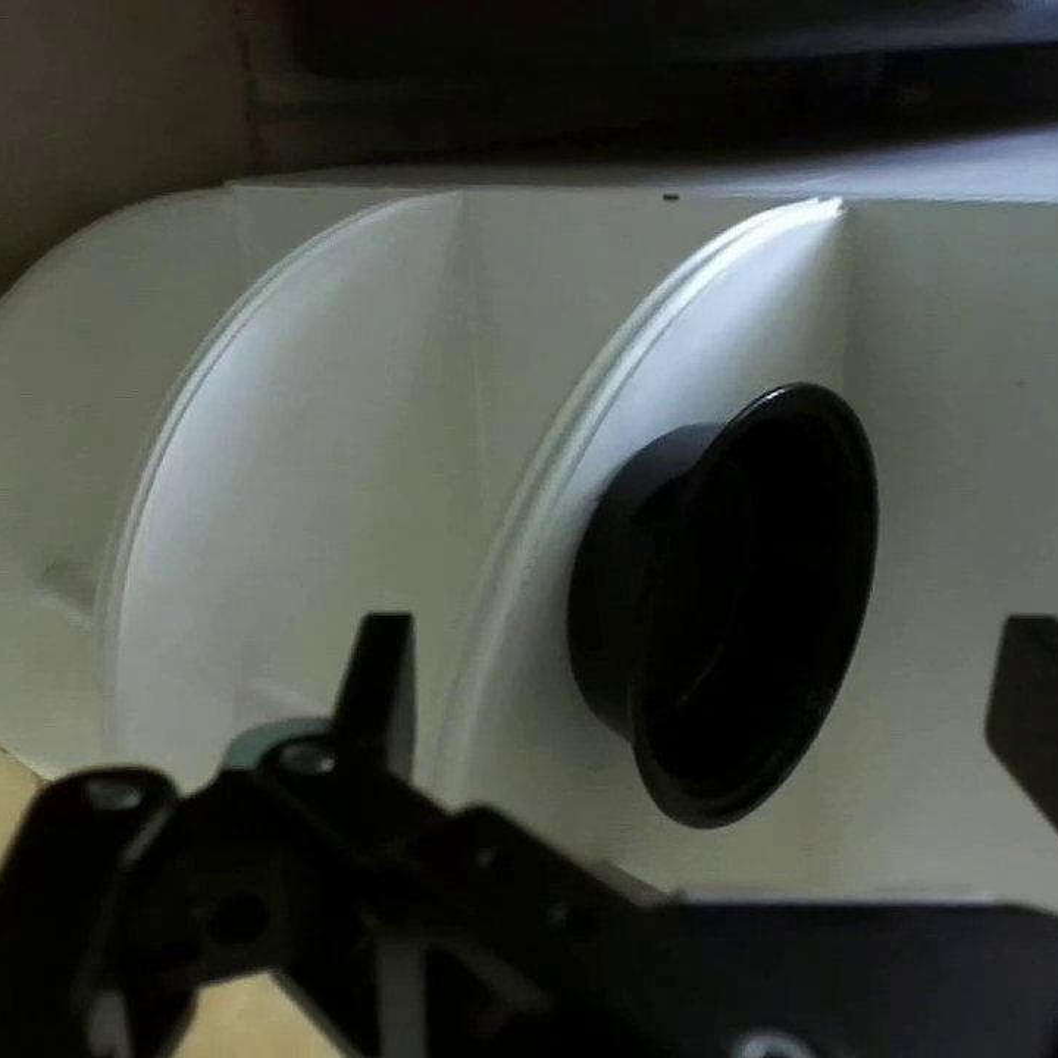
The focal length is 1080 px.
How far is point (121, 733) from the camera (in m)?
0.590
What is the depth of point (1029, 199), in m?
0.453
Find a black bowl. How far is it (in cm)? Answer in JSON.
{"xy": [729, 538], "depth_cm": 49.1}
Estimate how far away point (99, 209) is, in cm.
85.3
